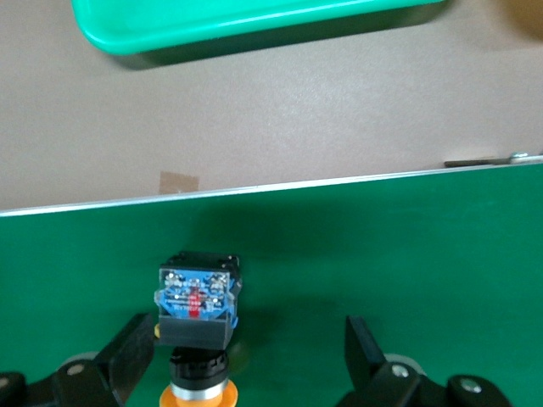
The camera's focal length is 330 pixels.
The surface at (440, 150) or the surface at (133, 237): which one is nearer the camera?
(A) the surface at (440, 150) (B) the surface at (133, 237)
B
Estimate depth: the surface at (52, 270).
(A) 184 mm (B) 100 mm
A
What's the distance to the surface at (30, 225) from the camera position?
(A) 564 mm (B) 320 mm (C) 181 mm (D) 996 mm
C
